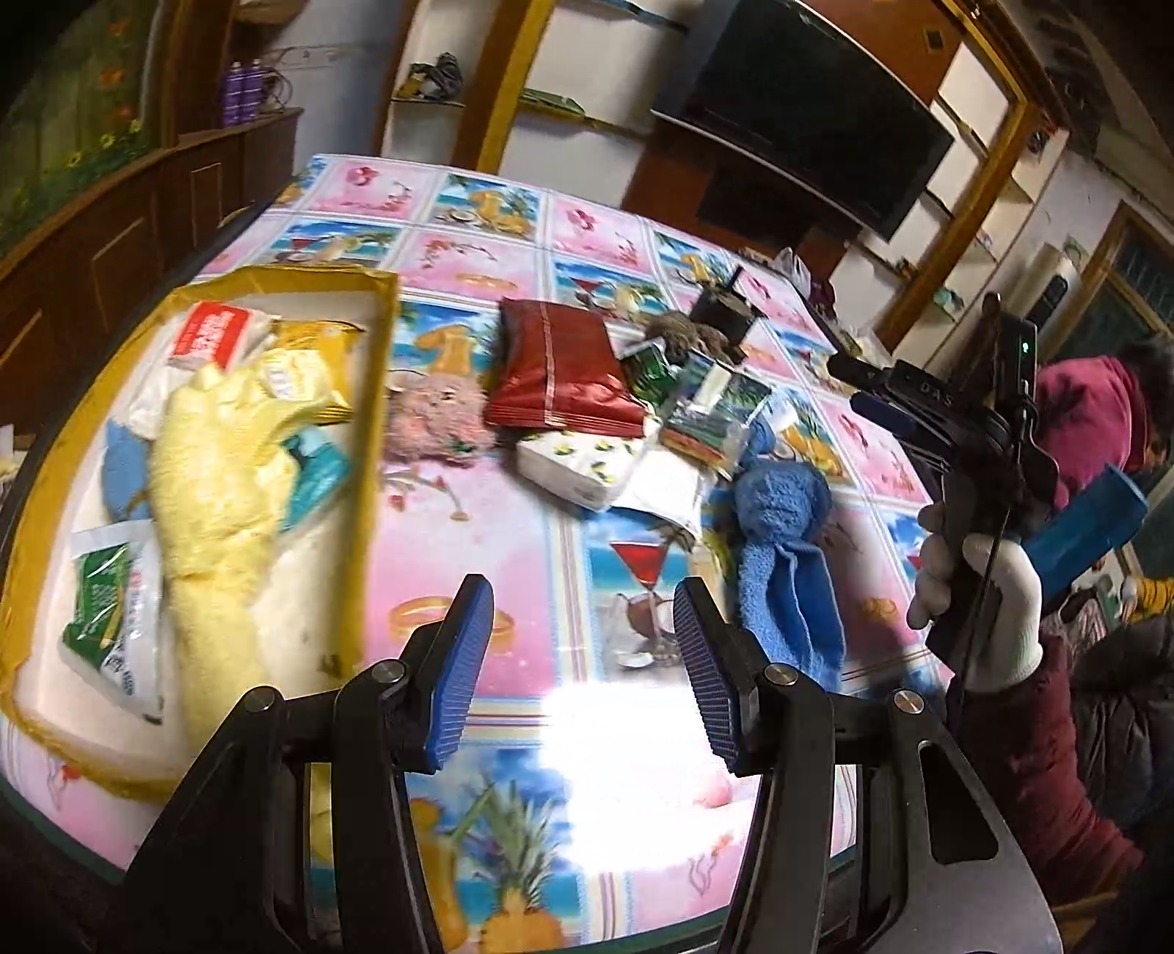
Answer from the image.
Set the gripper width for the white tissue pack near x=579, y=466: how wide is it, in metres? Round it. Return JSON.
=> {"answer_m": 0.04}
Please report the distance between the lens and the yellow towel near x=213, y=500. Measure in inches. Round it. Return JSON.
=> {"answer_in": 5}
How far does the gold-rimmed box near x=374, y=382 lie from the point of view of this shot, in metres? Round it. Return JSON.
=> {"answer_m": 0.20}
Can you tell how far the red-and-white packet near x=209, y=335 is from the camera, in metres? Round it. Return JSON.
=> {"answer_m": 0.18}
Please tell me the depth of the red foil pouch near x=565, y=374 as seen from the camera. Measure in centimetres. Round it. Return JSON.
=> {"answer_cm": 24}
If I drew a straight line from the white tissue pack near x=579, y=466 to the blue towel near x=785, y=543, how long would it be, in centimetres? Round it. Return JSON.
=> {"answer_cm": 12}
